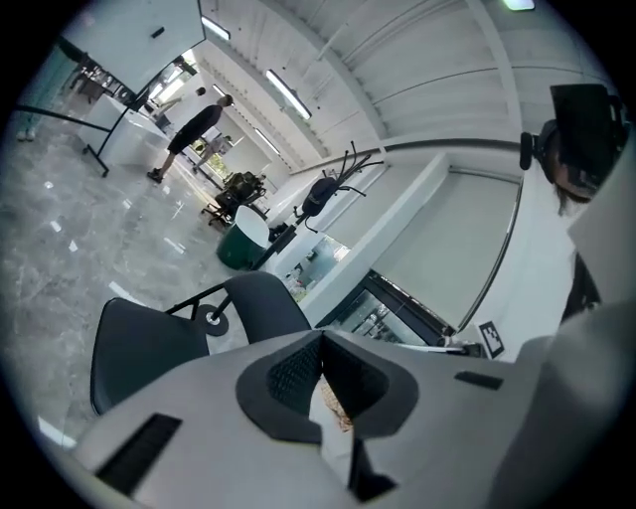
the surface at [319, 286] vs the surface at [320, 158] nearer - The surface at [319, 286]
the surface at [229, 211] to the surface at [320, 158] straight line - 102.6 inches
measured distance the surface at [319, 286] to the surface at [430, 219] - 41.6 inches
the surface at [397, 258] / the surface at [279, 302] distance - 37.1 inches
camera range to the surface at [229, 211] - 95.1 inches
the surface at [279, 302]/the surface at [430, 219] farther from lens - The surface at [430, 219]
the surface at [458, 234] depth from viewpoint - 32.7 inches
